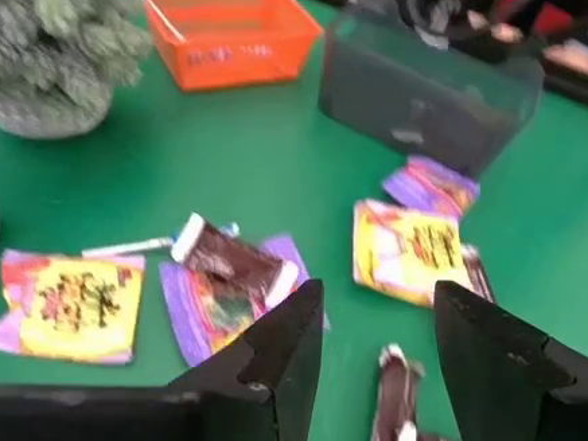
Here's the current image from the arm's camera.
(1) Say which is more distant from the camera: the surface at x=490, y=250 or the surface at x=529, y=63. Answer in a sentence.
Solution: Between the surface at x=490, y=250 and the surface at x=529, y=63, the greater distance from the camera belongs to the surface at x=529, y=63.
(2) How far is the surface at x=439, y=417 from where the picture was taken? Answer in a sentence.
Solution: The camera's distance to the surface at x=439, y=417 comes out to 26 centimeters.
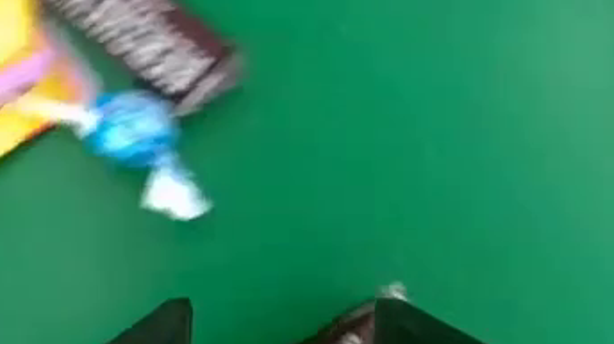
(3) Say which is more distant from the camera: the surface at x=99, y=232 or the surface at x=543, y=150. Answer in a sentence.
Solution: Between the surface at x=99, y=232 and the surface at x=543, y=150, the greater distance from the camera belongs to the surface at x=543, y=150.
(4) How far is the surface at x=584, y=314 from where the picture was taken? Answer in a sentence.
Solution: The camera's distance to the surface at x=584, y=314 comes out to 18 centimeters.
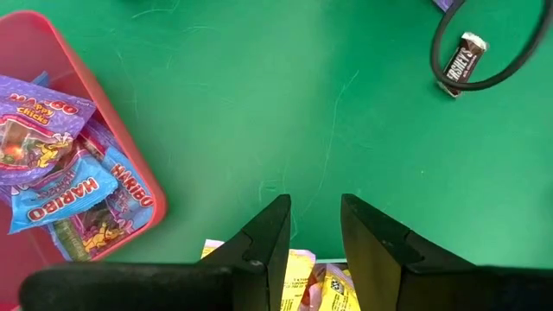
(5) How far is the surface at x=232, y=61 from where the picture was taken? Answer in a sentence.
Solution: The camera's distance to the surface at x=232, y=61 comes out to 29 centimeters.
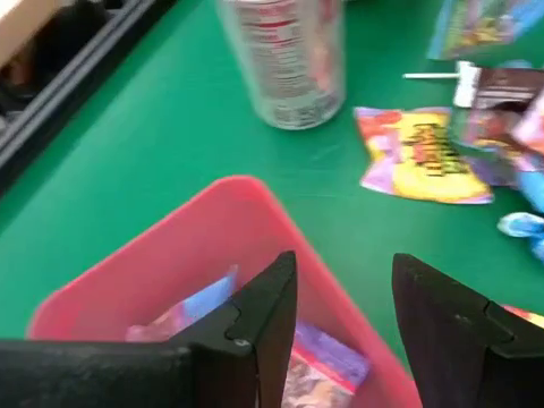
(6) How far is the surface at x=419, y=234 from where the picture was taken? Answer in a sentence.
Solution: The camera's distance to the surface at x=419, y=234 comes out to 22 centimeters.
